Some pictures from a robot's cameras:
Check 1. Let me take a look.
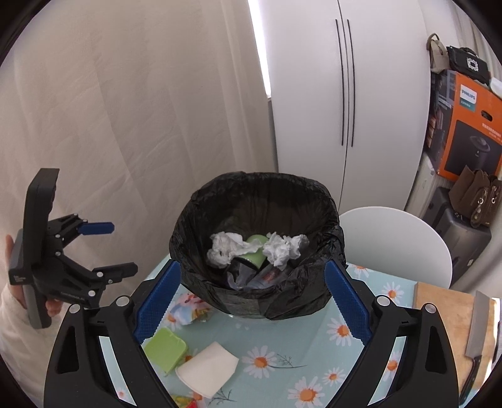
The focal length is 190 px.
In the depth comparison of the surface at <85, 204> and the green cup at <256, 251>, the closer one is the green cup at <256, 251>.
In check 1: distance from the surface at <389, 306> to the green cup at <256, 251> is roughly 0.291 meters
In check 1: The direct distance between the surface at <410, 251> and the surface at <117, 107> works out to 0.880 meters.
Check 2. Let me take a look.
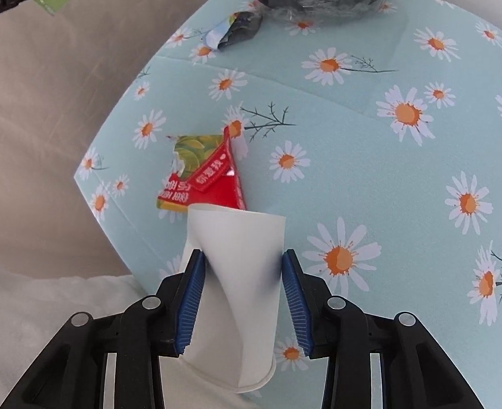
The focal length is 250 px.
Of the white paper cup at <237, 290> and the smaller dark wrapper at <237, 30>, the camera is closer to the white paper cup.
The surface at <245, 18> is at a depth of 0.272 meters.
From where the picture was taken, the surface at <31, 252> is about 0.540 meters away.
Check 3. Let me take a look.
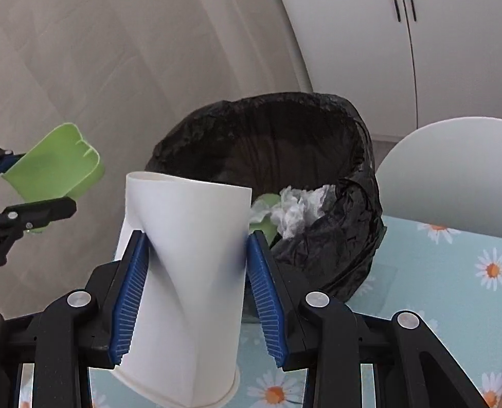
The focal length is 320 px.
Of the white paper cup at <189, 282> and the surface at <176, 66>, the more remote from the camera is the surface at <176, 66>.
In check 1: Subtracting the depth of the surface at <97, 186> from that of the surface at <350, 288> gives -0.352 meters.
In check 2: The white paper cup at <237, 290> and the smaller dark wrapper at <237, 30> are 0.330 meters apart.
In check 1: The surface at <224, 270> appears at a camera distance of 0.349 meters.
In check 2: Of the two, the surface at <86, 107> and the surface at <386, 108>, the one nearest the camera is the surface at <386, 108>.
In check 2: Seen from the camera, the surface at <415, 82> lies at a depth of 0.196 meters.
